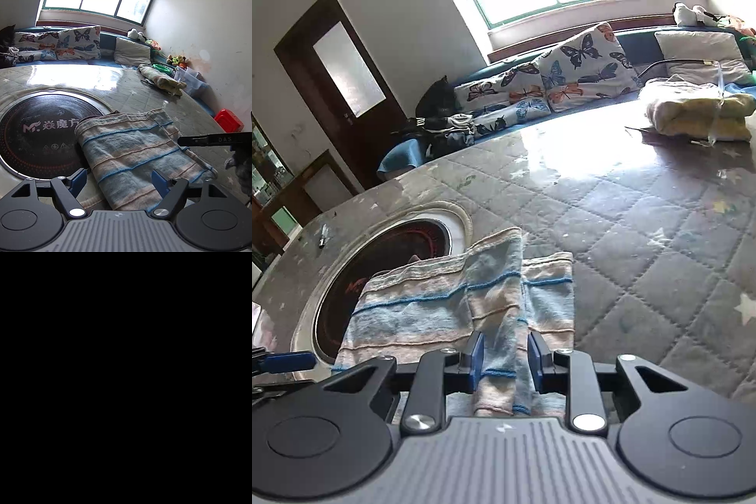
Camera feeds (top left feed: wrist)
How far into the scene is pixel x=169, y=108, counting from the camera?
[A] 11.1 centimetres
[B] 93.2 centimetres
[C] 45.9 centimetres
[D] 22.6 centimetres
[C]
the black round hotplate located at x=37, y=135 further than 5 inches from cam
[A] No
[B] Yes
[B]
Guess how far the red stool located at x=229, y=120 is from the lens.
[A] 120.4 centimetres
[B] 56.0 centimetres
[A]
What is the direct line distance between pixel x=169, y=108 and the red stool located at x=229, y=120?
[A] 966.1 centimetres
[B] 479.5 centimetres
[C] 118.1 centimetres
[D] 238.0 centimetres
[C]
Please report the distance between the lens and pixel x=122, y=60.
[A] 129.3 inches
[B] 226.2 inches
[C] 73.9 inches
[C]
